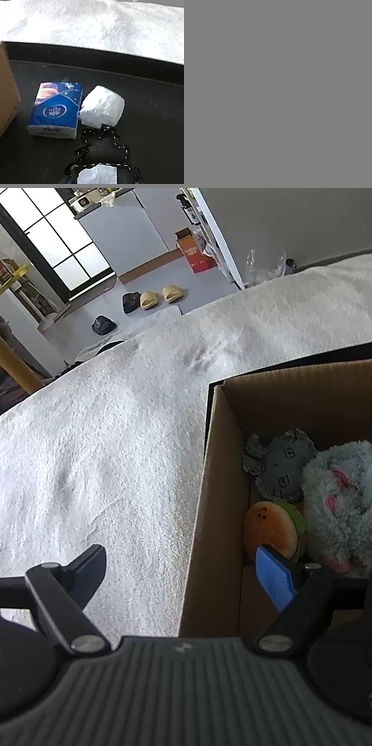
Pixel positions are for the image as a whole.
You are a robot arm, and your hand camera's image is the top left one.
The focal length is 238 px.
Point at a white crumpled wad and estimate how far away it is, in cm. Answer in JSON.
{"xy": [103, 108], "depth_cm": 21.6}
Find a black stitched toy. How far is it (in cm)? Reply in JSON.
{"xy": [101, 169], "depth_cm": 12.4}
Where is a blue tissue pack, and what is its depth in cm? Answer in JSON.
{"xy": [57, 113], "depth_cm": 21.9}
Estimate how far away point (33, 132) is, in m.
0.218
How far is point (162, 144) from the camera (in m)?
0.222
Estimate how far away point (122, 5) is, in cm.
46.6
